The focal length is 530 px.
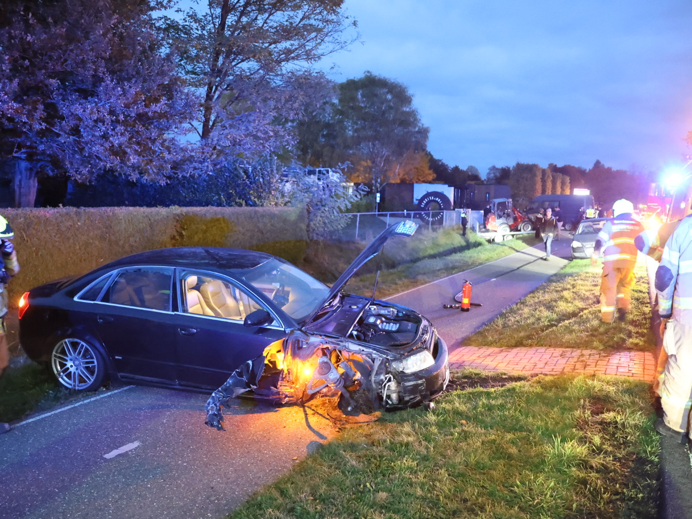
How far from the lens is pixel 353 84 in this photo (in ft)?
153

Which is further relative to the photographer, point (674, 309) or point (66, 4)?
point (66, 4)

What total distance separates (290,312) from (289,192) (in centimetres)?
1084

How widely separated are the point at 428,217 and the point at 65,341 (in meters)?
21.3

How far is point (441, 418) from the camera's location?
450 cm

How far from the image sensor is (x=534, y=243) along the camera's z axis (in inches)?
1008

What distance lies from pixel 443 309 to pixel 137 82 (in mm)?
7657

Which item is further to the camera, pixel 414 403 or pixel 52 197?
pixel 52 197

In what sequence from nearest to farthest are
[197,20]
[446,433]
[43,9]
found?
[446,433] < [43,9] < [197,20]

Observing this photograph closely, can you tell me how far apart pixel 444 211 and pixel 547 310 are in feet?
54.4

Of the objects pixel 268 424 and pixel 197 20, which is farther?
pixel 197 20

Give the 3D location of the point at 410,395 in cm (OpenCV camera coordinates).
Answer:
(55, 116, 447)

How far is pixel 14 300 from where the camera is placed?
809 centimetres

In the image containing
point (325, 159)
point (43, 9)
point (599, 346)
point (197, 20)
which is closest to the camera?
point (599, 346)

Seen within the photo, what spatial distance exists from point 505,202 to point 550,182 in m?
36.2

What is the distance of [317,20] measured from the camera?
618 inches

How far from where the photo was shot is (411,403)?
4.50 m

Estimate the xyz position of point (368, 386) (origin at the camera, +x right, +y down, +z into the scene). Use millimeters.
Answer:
(190, 1068, 4408)

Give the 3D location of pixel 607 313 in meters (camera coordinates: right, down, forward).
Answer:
(3.71, 0.77, 7.52)

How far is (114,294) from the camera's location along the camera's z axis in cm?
536

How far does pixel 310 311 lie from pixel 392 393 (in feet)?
4.06

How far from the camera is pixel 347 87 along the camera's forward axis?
152ft

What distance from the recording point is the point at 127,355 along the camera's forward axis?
17.0 feet
